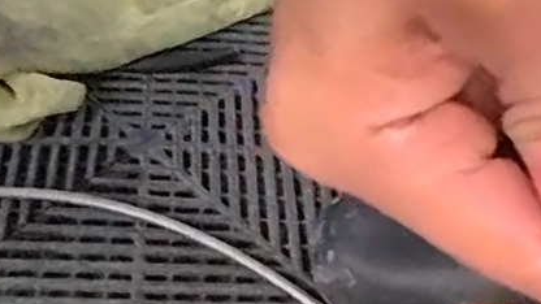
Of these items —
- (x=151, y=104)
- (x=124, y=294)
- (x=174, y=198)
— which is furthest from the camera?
(x=151, y=104)

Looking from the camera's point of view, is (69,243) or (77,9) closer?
(69,243)

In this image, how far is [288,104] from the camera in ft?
0.416

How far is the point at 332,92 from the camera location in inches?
4.76

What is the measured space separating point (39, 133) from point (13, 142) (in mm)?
19

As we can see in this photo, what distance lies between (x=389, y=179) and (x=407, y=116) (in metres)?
0.012

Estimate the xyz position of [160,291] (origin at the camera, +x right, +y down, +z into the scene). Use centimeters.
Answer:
(-6.8, 8.6, 44.8)

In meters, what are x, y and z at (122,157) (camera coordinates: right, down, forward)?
(-0.103, 0.004, 0.506)

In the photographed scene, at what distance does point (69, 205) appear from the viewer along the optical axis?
47.0 cm

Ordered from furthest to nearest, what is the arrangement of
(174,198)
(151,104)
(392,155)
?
(151,104)
(174,198)
(392,155)

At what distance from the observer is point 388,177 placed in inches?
4.93

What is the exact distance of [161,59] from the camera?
57.3 centimetres

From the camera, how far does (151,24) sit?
23.14 inches

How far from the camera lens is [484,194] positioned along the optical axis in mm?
124

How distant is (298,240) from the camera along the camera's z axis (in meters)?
0.491

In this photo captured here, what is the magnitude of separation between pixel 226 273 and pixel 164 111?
14.3 centimetres

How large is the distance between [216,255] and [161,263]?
36mm

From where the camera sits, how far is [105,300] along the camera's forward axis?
44.0 centimetres

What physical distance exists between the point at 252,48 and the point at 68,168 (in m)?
0.194

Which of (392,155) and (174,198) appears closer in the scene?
(392,155)

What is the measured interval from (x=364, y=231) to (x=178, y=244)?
0.122 meters

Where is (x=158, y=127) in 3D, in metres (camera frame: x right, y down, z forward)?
(-0.082, -0.018, 0.532)
